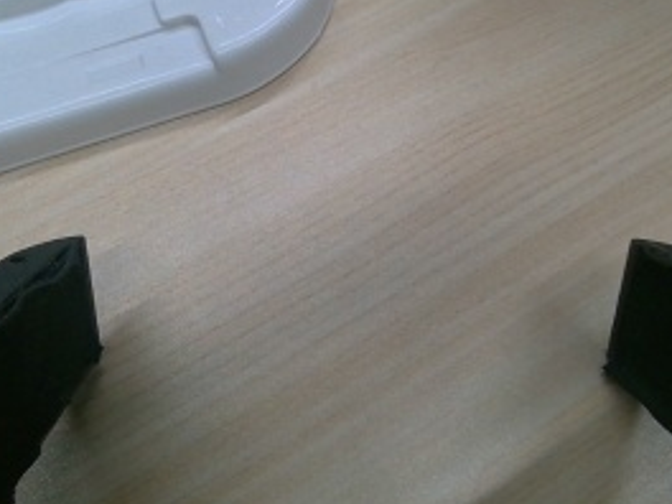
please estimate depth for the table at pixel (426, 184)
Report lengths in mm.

Approximately 114 millimeters

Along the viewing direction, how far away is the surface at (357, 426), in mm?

Approximately 93 millimeters

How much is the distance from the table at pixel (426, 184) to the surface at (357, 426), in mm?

Approximately 50 millimeters

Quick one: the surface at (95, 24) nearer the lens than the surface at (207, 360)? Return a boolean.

False

